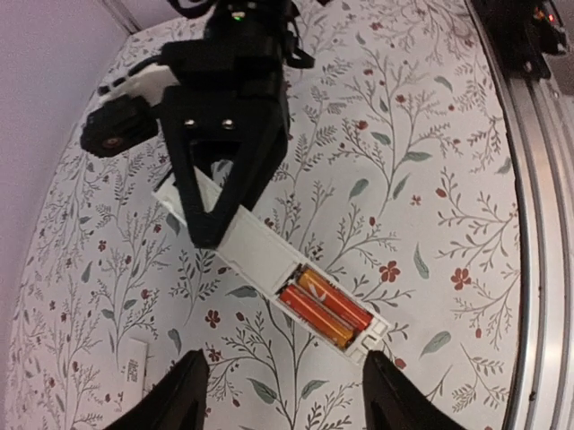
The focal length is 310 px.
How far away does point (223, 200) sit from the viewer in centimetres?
15.2

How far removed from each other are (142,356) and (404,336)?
0.265 m

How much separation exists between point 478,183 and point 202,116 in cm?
24.5

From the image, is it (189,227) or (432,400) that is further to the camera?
(432,400)

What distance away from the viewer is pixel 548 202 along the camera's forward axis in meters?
0.215

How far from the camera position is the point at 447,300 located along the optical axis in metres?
0.221

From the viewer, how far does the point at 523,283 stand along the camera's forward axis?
0.203m

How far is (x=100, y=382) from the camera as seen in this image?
284 mm

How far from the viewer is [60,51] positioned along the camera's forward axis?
0.462 metres

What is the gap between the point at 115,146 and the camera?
0.192 metres

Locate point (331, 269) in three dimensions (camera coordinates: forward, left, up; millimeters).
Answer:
(261, -41, -51)

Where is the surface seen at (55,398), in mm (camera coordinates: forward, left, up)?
(295, 329, -269)

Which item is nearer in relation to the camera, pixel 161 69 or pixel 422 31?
pixel 161 69

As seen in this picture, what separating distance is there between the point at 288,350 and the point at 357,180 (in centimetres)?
16.8

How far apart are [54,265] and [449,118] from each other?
0.571 meters

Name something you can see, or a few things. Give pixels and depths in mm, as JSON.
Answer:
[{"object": "remote control", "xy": [256, 251], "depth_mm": 153}, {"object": "metal rail", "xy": [538, 224], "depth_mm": 213}, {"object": "small white labelled strip", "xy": [134, 369], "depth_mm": 277}]

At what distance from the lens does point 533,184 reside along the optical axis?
226 mm

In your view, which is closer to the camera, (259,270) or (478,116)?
(259,270)
